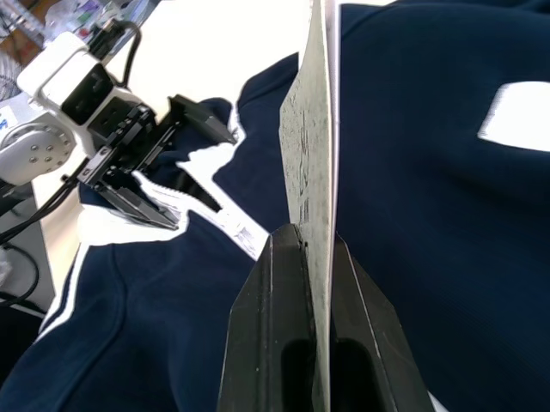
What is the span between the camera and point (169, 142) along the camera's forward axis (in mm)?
259

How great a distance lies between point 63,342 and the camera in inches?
7.85

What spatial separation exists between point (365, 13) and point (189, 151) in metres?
0.148

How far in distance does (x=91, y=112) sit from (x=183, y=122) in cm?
6.6

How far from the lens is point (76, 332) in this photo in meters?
0.202

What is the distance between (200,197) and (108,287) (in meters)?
0.081

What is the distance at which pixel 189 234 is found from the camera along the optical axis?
203 millimetres

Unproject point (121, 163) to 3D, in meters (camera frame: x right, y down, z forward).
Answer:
(-0.106, -0.030, 0.241)

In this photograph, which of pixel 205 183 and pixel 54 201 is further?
pixel 54 201

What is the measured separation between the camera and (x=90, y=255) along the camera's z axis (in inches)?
9.10

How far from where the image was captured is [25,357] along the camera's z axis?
0.656ft

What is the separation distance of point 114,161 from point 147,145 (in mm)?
26

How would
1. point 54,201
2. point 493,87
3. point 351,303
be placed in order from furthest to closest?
point 54,201, point 493,87, point 351,303

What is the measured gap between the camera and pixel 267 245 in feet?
0.257

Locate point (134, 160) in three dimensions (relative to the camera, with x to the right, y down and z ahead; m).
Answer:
(-0.098, -0.033, 0.244)

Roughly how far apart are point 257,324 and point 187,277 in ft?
0.436

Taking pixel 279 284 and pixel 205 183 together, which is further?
pixel 205 183

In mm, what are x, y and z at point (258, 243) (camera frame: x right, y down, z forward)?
(-6, 19, 170)

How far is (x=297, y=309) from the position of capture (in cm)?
6.4

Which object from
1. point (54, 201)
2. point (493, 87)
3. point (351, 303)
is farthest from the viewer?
point (54, 201)

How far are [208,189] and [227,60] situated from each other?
0.202 m

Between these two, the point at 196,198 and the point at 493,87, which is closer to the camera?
the point at 493,87

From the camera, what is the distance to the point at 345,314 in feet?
0.207
